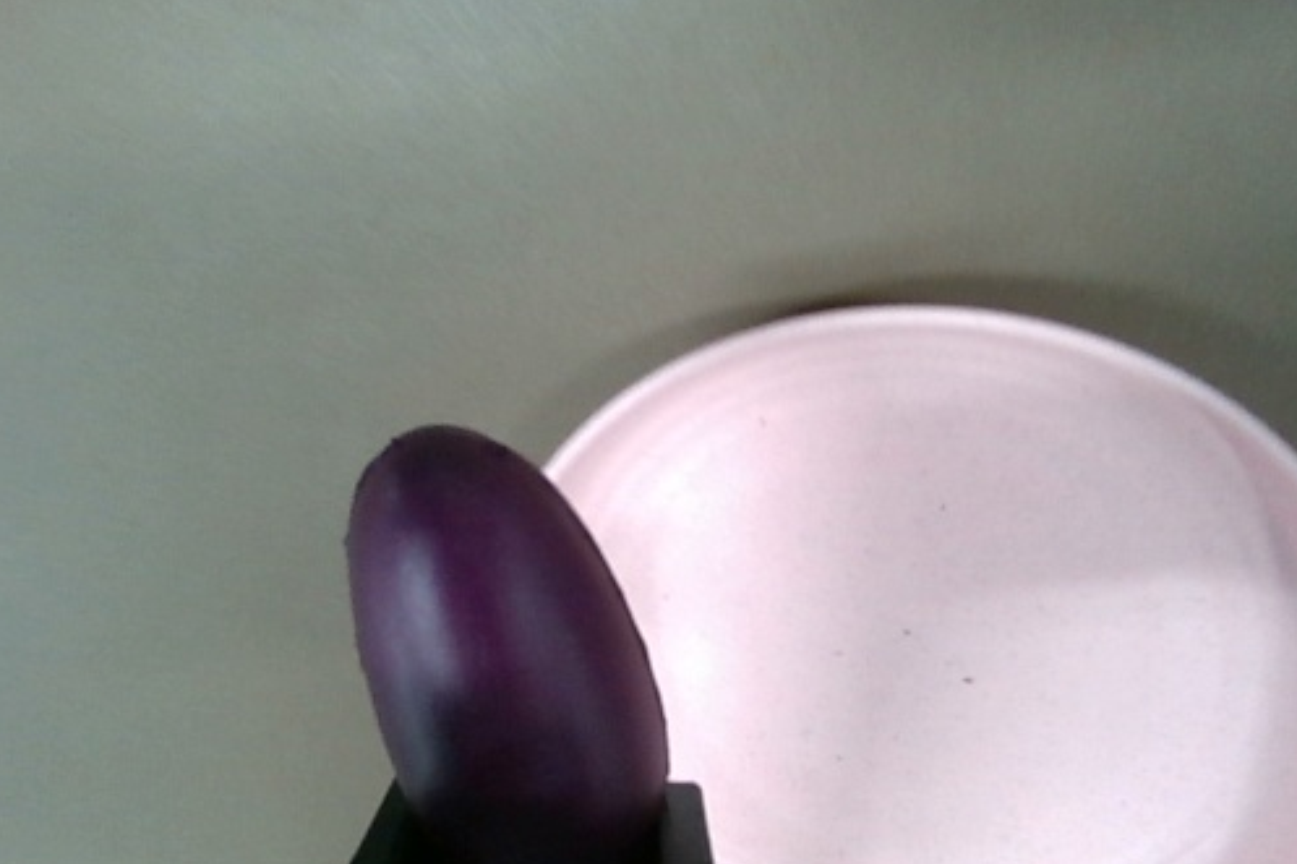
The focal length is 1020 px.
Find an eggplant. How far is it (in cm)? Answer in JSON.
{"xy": [499, 640], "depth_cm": 12.5}
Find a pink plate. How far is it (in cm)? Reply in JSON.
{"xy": [1026, 646], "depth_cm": 23.0}
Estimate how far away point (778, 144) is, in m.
0.205
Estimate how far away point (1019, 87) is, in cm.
19.0
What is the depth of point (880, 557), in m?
0.230
